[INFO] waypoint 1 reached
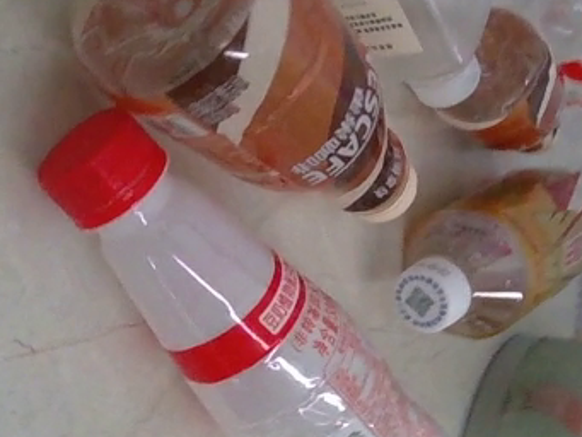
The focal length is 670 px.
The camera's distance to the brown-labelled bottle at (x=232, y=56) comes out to 14 cm.
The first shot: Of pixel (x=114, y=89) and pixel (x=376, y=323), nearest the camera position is pixel (x=114, y=89).
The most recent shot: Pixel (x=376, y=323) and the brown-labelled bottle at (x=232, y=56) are 21 cm apart.
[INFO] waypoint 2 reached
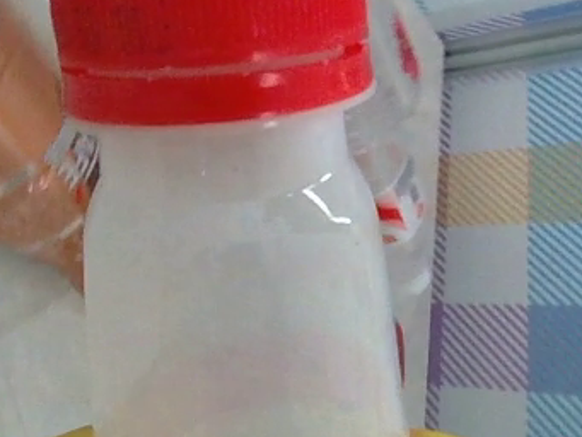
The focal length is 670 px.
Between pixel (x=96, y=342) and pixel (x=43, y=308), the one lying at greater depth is pixel (x=43, y=308).
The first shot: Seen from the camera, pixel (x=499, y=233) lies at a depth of 31 cm.
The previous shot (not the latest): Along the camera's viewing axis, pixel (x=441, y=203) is 38 cm out.
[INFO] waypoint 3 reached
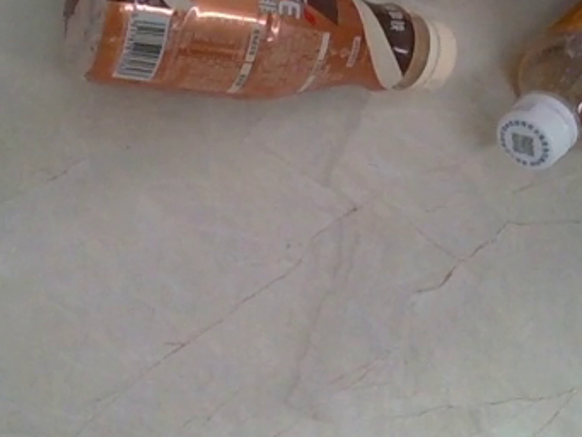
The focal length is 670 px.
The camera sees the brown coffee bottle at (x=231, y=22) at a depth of 23 cm.
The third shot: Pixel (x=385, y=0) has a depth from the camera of 33 cm.
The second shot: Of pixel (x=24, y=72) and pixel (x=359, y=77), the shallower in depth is pixel (x=359, y=77).
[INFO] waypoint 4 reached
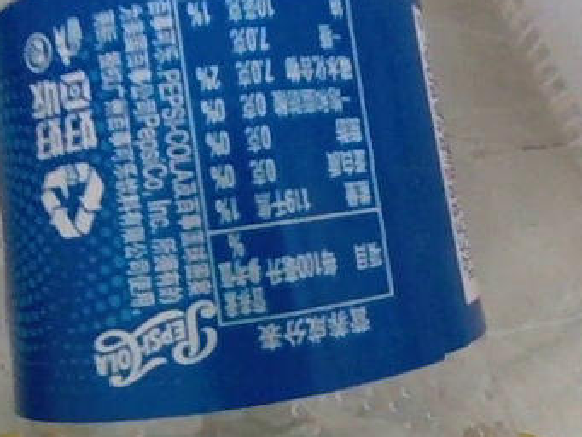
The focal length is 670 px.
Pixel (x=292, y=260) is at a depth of 6 cm.
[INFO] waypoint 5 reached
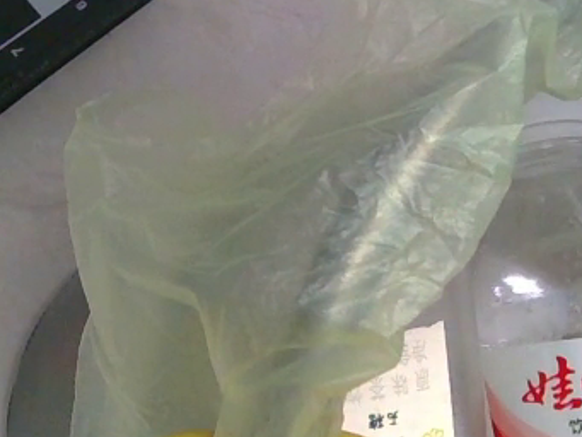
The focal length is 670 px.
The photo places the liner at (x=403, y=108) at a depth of 9 cm.
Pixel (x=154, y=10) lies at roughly 38 cm from the camera.
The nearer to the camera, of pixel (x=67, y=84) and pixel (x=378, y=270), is pixel (x=378, y=270).
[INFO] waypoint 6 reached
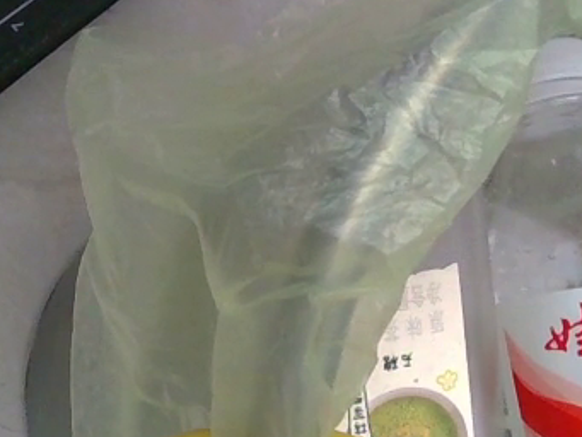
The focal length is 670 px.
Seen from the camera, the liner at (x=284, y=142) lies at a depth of 9 cm.
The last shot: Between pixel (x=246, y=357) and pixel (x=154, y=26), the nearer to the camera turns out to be pixel (x=246, y=357).
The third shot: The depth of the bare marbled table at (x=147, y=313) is 25 cm.
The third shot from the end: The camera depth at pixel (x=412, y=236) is 7 cm.
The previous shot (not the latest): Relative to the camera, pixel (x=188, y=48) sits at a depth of 39 cm.
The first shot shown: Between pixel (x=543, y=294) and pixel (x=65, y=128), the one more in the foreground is pixel (x=65, y=128).
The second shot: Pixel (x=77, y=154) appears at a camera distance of 22 cm.
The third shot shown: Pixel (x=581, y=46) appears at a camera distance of 30 cm.
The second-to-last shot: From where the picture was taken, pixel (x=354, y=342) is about 8 cm away.
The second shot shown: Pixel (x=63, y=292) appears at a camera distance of 28 cm.
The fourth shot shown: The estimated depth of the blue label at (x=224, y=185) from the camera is 6 cm.
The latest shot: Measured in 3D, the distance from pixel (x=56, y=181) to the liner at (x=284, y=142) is 28 cm.
